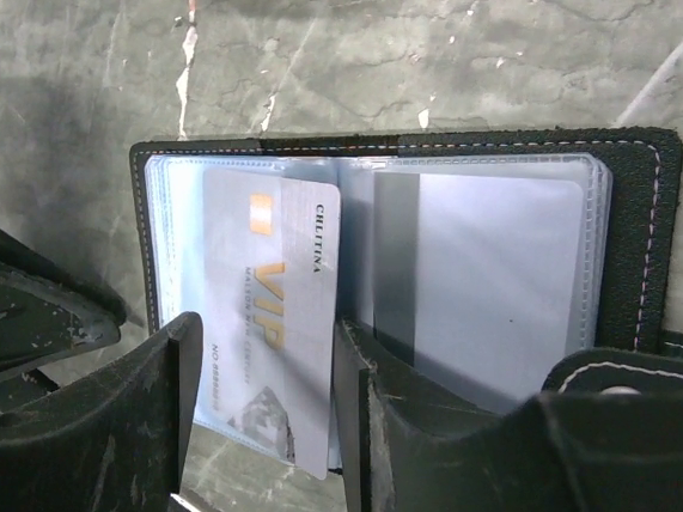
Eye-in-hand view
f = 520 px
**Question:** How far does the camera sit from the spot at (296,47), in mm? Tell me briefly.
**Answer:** The spot at (296,47) has a depth from the camera of 147 mm.

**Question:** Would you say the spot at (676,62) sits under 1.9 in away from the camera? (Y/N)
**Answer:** N

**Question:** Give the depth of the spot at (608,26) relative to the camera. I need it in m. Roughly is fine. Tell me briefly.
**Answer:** The z-distance from the camera to the spot at (608,26) is 0.11 m.

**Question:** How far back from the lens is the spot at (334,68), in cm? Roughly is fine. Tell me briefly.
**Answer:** Looking through the camera, the spot at (334,68) is about 14 cm away.

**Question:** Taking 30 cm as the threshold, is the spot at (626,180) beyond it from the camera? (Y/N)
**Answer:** N

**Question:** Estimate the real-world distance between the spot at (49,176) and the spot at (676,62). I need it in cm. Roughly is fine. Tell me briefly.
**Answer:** Going straight from the spot at (49,176) to the spot at (676,62) covers 22 cm.

